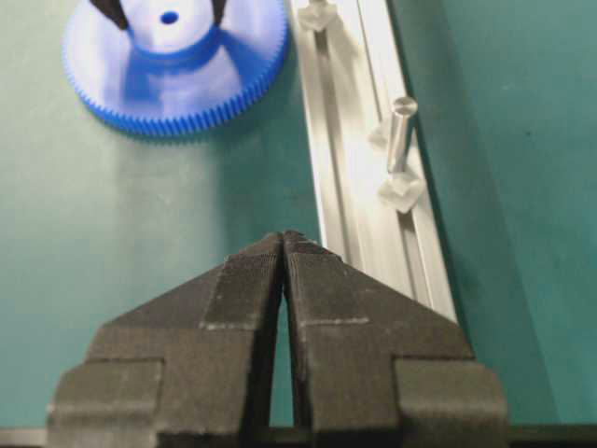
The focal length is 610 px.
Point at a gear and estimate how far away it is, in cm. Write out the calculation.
Position in the image: (178, 93)
Edge pixels: (64, 68), (278, 68)
Span in pixels = 278 − 64 = 214 px
Actual span ≈ 13.7 cm
Distance = focal length × actual span / span in pixels = 610 × 13.7 / 214 = 39.1 cm
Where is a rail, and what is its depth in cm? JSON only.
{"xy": [345, 168], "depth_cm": 33.4}
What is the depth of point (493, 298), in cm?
31.1
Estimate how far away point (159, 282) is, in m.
0.329
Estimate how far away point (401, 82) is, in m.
0.355
